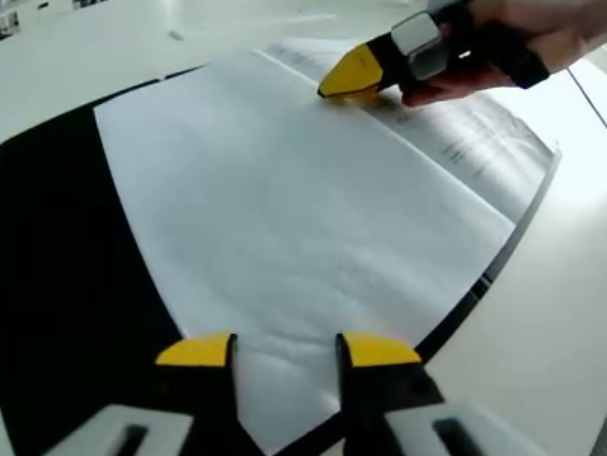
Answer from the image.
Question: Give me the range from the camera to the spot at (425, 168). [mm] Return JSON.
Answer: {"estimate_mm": 200}

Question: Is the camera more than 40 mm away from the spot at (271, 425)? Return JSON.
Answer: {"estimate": true}

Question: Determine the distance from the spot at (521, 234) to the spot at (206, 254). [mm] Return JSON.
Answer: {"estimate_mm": 200}

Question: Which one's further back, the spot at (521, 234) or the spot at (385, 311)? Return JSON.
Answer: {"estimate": "spot at (521, 234)"}

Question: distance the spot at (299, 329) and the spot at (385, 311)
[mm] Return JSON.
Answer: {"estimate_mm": 40}

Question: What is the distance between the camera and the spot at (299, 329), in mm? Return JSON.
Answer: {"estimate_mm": 133}

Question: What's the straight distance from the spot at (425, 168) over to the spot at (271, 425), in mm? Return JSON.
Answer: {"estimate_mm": 176}

